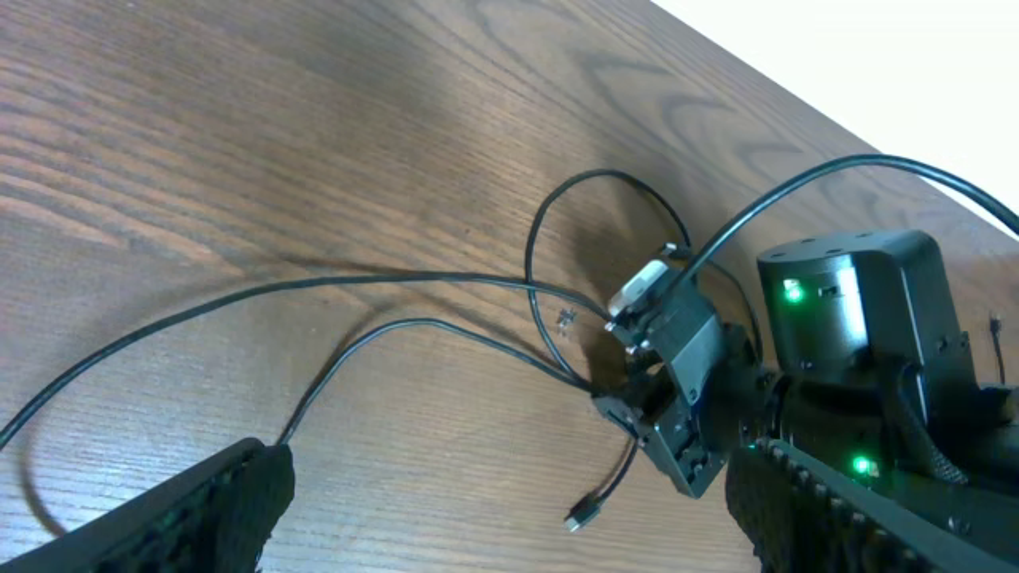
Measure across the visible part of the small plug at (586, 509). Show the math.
Physical span: about 3.3 cm
Opposite edges: (567, 529), (599, 497)
Span in the image = sqrt((599 - 567)^2 + (529 - 497)^2) = 45 px
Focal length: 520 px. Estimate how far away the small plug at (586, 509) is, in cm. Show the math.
Distance = focal length * physical span / span in the image = 520 * 3.3 / 45 = 38.1 cm
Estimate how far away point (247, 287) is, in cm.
30.1
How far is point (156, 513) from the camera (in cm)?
6.6
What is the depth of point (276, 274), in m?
0.309
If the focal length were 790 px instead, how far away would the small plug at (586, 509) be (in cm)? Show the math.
Distance = focal length * physical span / span in the image = 790 * 3.3 / 45 = 57.9 cm
